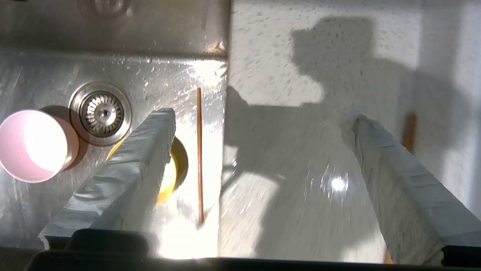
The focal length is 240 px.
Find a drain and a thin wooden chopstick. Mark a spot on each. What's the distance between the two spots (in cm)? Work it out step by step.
Drain: pixel (100, 109), depth ≈ 46.0 cm
Thin wooden chopstick: pixel (199, 102), depth ≈ 43.6 cm
Gap across the image ≈ 19.3 cm
Depth gap = 46.0 − 43.6 = 2.4 cm
Distance = √(gap across the image² + depth gap²) = √(19.3² + 2.4²) = 19.4 cm
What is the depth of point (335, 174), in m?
0.21
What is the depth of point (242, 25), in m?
0.22
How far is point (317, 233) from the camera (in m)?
0.21
